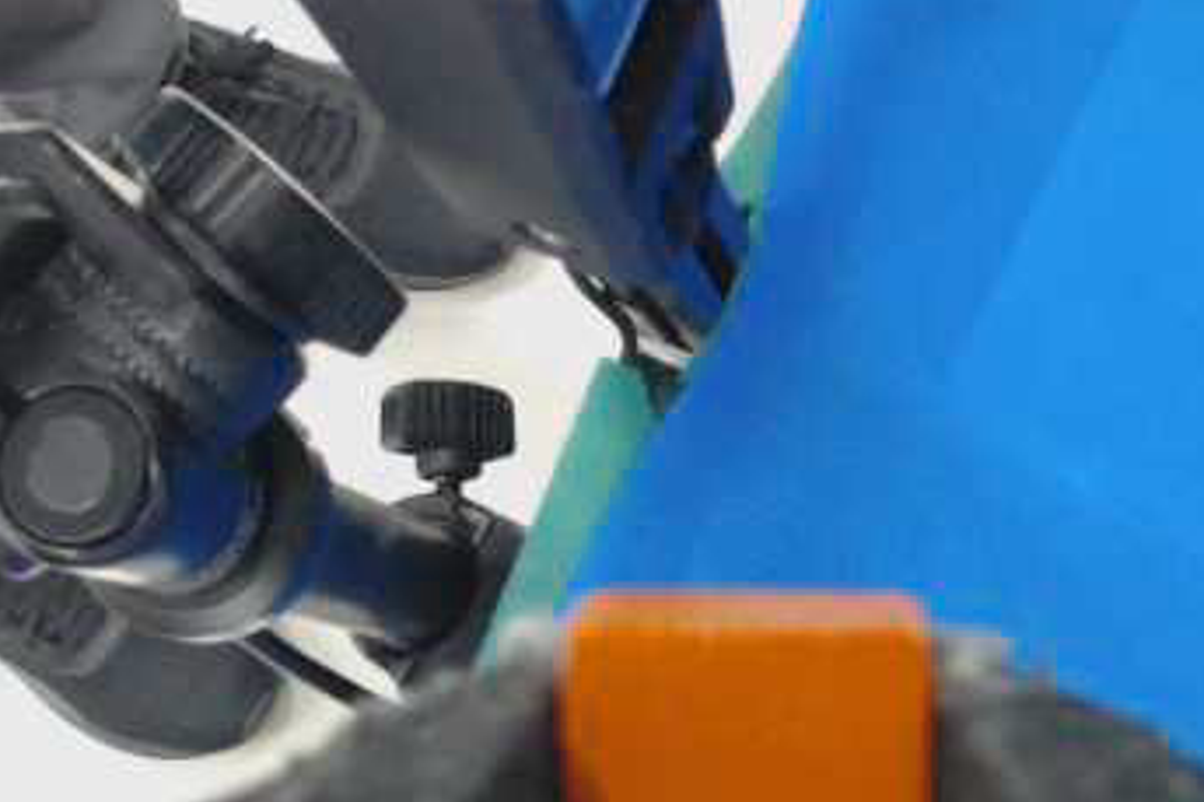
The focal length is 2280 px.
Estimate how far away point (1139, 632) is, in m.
0.43
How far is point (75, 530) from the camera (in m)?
0.29
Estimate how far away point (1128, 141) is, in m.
0.43
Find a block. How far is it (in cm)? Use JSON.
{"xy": [747, 786], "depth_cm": 14.1}
